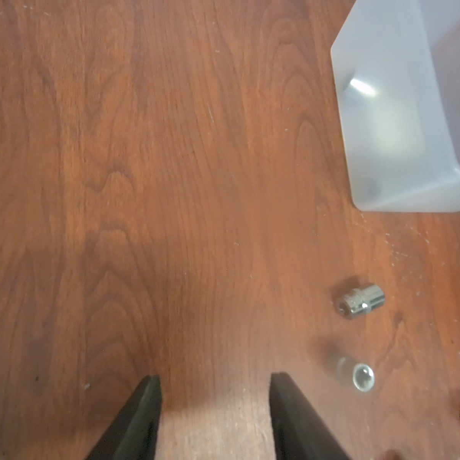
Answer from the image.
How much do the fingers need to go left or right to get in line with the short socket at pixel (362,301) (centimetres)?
Right: 8.9 centimetres.
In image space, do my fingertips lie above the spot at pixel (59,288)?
No.
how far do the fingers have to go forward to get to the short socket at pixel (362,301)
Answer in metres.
About 0.062 metres.
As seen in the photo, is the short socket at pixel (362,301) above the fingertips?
Yes.
